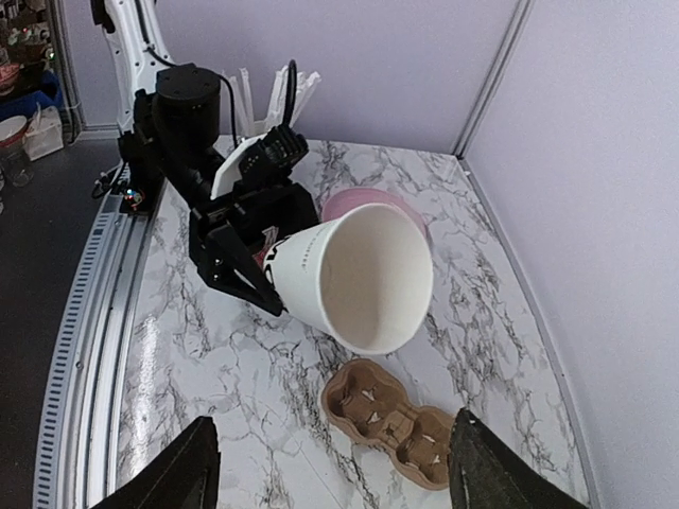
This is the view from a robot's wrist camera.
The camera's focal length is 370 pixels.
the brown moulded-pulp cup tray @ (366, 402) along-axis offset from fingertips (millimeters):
276
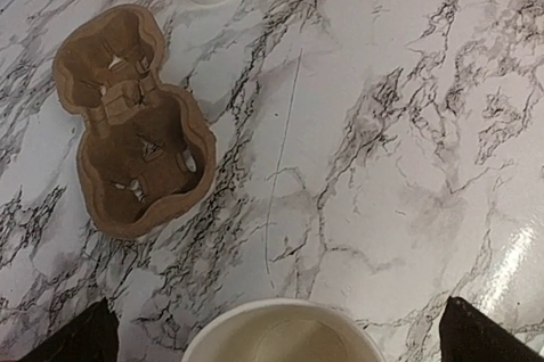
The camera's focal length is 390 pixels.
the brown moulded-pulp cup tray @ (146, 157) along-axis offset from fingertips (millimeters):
198
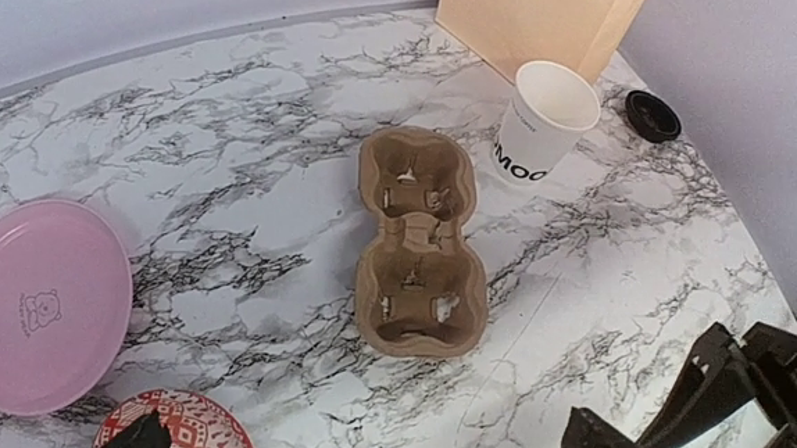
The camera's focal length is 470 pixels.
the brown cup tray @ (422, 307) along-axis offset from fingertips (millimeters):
256
